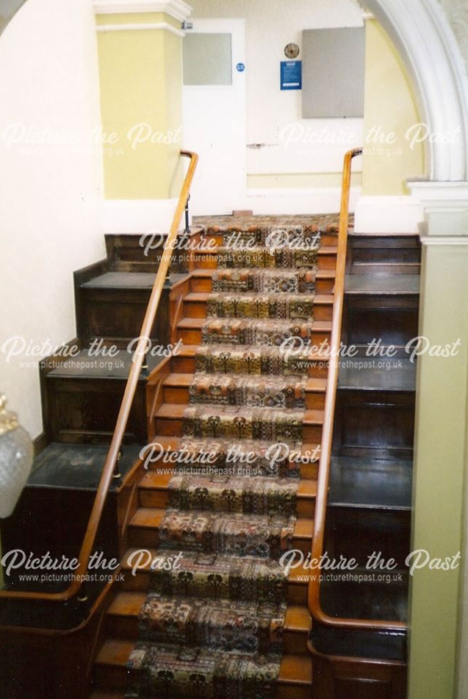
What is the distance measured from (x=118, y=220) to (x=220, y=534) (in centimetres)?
329

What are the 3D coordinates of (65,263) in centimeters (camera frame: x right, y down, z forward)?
(-133, -68, 632)

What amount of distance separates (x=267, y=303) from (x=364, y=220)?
4.21 ft

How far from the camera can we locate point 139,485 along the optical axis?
220 inches

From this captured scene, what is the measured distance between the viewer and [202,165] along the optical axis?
30.4 feet

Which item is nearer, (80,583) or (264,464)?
(80,583)

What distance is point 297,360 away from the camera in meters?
6.13

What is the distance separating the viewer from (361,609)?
16.9 ft

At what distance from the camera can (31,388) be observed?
5.74 m

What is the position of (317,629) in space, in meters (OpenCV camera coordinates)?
(0.48, 1.62, 4.63)

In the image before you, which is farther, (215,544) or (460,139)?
(215,544)

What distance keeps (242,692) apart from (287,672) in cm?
29

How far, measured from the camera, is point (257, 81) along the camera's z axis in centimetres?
924

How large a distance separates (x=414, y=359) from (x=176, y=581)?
258 cm

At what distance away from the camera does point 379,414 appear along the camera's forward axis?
232 inches

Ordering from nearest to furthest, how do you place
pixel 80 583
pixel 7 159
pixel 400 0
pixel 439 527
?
pixel 400 0
pixel 439 527
pixel 80 583
pixel 7 159

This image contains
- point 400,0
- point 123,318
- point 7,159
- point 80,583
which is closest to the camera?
point 400,0

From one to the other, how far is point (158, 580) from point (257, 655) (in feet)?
2.68

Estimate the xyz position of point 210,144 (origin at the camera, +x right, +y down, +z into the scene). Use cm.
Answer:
(-27, -237, 928)

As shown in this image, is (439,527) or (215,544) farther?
(215,544)

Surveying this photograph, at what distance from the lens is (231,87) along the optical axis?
916 cm

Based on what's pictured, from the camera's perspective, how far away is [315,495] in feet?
17.4

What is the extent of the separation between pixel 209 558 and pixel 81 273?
264 cm
